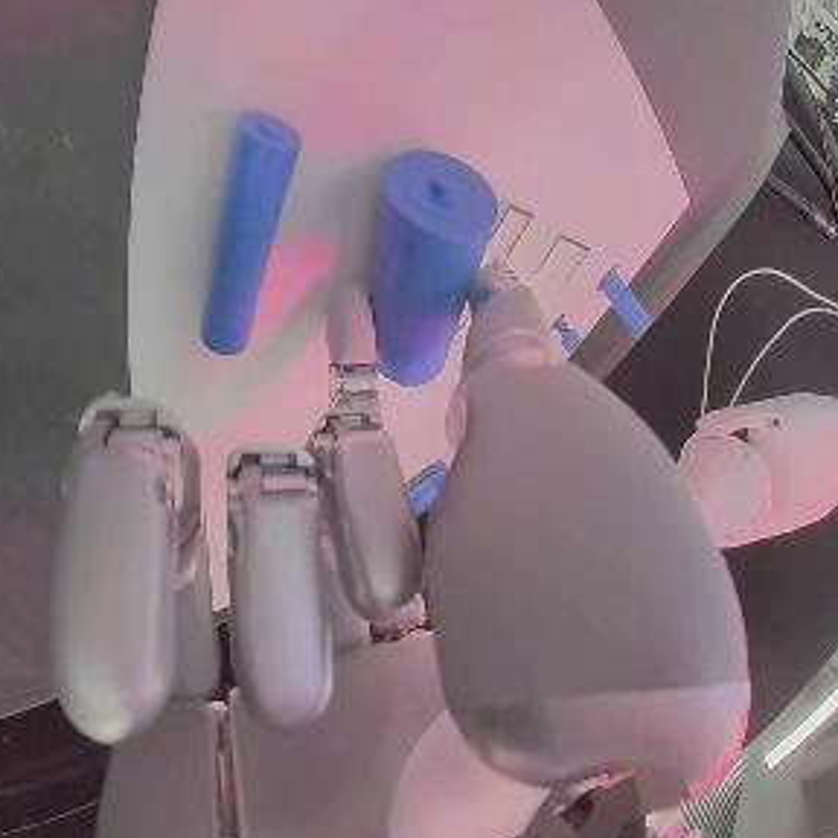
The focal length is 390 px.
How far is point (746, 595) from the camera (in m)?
0.766
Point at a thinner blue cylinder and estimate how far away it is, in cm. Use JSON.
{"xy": [248, 231], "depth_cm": 7.9}
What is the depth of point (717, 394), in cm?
62.1
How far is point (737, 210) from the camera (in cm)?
50.6
